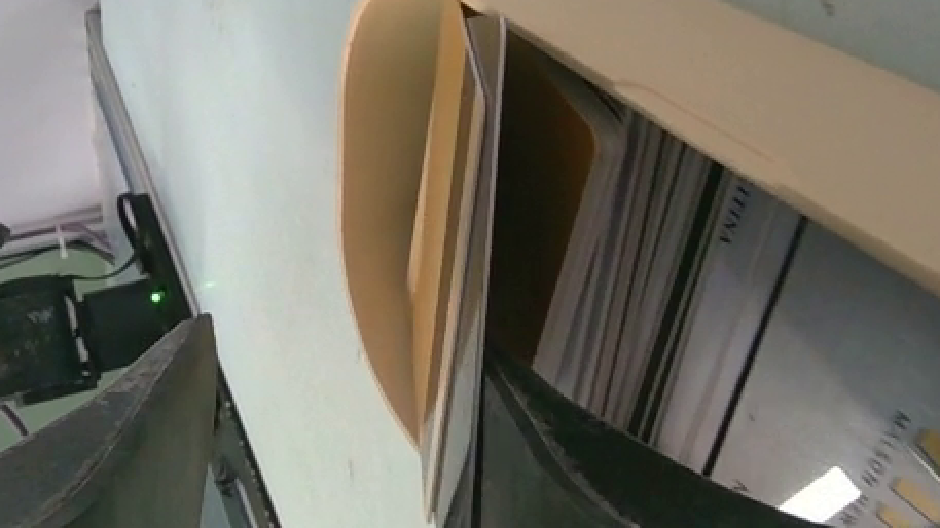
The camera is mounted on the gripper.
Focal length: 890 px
To drop the tray at (x=778, y=109) out of the shot soonest, which way should the camera pan, right or left? left
If this photo were rotated 90 degrees clockwise, would the tray at (x=778, y=109) end up nearer the bottom or top? bottom
